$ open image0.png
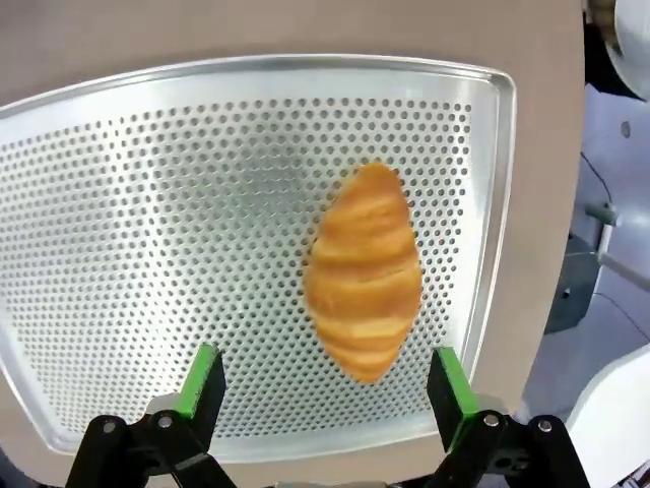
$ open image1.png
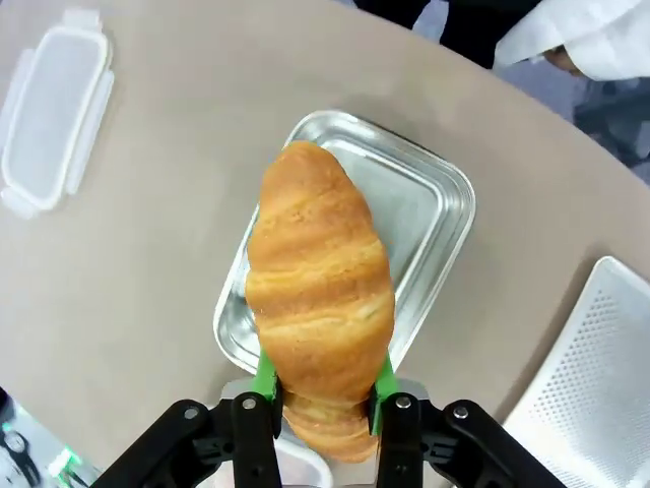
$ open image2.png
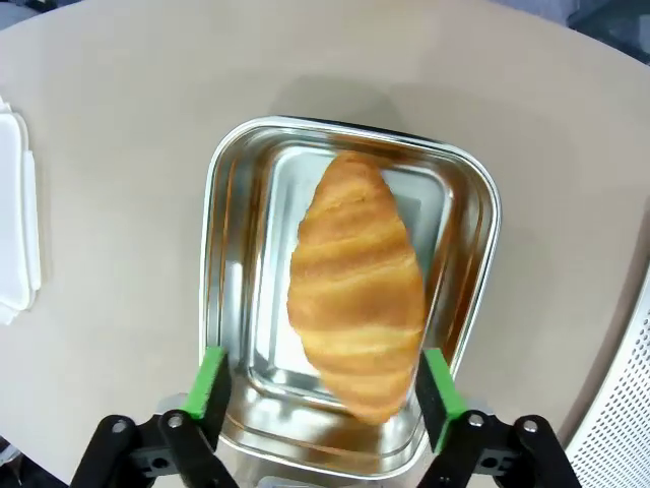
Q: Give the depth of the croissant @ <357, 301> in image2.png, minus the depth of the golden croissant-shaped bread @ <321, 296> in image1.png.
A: 2.3 inches.
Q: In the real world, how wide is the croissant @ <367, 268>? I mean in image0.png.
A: ~2.7 inches.
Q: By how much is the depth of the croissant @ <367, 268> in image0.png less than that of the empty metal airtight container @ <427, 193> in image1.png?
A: 2.8 inches.
